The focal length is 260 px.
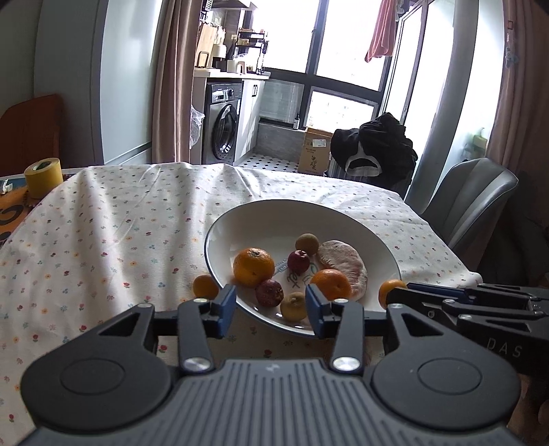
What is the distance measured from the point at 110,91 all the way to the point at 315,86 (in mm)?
2307

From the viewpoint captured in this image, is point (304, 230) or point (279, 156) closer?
point (304, 230)

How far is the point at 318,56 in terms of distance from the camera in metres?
2.25

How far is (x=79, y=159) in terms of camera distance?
30.95 inches

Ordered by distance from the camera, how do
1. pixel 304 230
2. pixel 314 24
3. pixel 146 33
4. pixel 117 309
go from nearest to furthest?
pixel 117 309, pixel 304 230, pixel 146 33, pixel 314 24

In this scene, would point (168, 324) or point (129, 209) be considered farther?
point (129, 209)

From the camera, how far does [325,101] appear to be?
100.52 inches

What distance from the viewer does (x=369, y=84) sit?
7.527 feet

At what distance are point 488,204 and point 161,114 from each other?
1426 millimetres

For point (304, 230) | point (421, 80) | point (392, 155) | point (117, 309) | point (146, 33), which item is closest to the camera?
point (117, 309)

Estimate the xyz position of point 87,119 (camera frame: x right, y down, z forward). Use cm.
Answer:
(-68.2, -40.8, 70.1)

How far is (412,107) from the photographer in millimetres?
1548

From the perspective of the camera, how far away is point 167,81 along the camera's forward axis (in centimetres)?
95.8

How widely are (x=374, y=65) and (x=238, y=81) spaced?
4.964 feet

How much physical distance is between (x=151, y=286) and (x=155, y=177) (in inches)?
10.58

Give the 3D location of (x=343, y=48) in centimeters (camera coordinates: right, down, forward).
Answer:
(76.9, -191.8, 213.8)

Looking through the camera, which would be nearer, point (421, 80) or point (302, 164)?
point (421, 80)

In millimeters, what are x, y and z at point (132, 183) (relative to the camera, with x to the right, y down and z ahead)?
(-245, -81, 400)

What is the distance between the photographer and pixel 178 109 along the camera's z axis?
3.623ft

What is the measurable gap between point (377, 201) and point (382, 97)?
96.93 inches

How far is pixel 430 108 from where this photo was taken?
1.26 meters

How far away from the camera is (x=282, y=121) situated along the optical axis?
2784mm

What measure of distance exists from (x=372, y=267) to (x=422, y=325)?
0.21 meters
